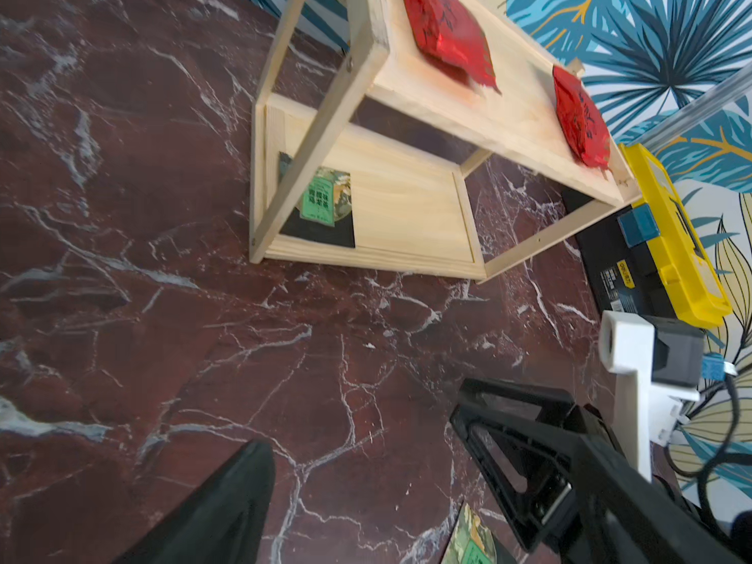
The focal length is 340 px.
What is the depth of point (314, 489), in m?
0.27
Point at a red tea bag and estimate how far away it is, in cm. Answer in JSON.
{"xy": [580, 118], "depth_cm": 30.9}
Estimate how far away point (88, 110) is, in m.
0.28
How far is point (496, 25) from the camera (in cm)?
32.3
